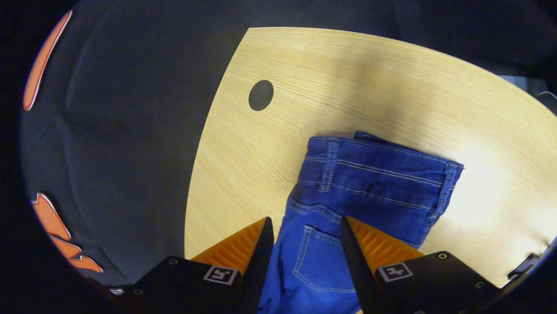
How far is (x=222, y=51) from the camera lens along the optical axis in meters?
0.318

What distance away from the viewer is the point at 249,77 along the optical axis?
1.010 feet

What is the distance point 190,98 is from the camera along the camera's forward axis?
324 mm

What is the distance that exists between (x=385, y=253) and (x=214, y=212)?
35.4cm

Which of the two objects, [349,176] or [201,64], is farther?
[201,64]

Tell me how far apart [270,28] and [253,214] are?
1.241 feet

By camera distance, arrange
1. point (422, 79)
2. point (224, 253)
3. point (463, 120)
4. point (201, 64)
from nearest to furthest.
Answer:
1. point (224, 253)
2. point (463, 120)
3. point (422, 79)
4. point (201, 64)

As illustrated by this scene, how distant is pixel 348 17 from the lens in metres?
0.329

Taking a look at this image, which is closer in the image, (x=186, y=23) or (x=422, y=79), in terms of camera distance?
(x=422, y=79)

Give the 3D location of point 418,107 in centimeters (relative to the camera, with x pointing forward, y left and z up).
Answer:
(15.2, -14.4, 5.6)

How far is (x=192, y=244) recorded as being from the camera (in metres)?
0.476

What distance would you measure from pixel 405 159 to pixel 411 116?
0.178 ft

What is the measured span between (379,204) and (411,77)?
158mm

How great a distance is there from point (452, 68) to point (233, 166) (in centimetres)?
35.6

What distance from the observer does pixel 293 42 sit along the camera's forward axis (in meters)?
0.253

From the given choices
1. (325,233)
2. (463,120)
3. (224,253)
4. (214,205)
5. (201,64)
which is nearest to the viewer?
(224,253)

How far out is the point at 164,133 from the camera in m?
0.313

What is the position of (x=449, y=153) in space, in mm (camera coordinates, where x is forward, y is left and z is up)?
(132, -167, -1)

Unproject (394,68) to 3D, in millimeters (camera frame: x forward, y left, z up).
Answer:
(165, -129, 112)

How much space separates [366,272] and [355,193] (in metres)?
0.116

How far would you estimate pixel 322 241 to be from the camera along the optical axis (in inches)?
8.06

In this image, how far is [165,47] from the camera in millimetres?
216

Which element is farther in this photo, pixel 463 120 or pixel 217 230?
pixel 217 230
